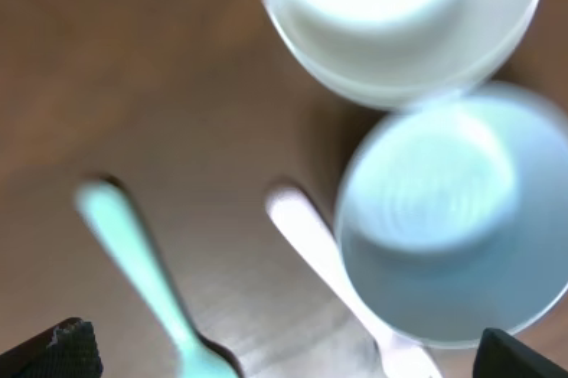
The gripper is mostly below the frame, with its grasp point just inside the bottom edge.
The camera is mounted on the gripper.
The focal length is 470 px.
At what distance from the camera does the white utensil located at <410, 368> appear (cm)? Number only.

27.5

I want to point straight at the white utensil located at <410, 368>. In my camera view, up or down?

down

Which way should the end effector shift to line up with the white utensil located at <410, 368>, left or right?

right

